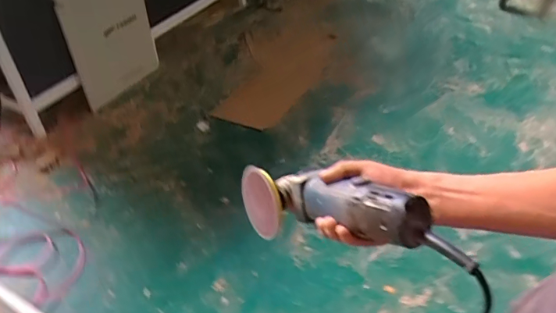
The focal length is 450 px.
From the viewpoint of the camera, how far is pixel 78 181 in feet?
6.023

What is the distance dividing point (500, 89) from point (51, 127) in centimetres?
223.9

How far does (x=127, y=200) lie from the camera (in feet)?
5.749

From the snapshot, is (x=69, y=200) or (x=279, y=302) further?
(x=69, y=200)

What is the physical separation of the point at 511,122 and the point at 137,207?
1784 millimetres

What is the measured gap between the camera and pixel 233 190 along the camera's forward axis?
1.862 m

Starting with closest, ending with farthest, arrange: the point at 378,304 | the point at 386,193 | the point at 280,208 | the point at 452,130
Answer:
the point at 386,193
the point at 280,208
the point at 378,304
the point at 452,130

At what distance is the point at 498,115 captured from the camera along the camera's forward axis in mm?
2260

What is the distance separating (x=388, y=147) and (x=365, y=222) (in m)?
1.647

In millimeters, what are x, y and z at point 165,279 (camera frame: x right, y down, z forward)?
(-381, 414, 1516)

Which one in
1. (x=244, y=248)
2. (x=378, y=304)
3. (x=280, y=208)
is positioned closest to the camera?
(x=280, y=208)

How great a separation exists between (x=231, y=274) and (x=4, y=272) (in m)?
0.783

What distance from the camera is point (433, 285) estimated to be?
1.515 metres

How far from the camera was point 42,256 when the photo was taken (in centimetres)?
155.7

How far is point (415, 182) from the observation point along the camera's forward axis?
21.01 inches

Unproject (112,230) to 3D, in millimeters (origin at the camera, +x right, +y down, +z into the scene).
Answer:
(-599, 268, 1622)

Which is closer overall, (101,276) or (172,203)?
(101,276)

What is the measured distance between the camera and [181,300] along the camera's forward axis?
4.815 ft

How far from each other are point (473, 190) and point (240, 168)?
1506mm

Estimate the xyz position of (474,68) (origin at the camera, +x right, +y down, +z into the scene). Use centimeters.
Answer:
(110.6, -49.7, 258.0)

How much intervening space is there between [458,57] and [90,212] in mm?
2212

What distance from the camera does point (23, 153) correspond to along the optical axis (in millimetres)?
1983

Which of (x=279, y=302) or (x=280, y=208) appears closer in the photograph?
(x=280, y=208)
